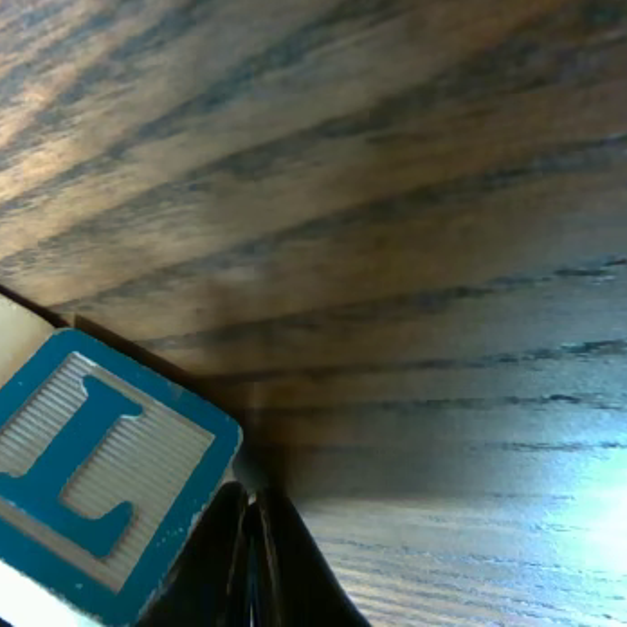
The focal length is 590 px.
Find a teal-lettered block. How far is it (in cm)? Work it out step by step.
Position in the image: (71, 481)
Endpoints: (17, 566), (139, 364)
Apparent size = √((139 - 17)² + (566 - 364)²) = 236 px
True size ≈ 2.8 cm
Distance from the camera = focal length · true size / apparent size = 590 · 2.8 / 236 = 7.0 cm
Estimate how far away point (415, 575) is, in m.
0.093
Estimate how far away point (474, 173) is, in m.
0.048
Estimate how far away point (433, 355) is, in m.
0.062
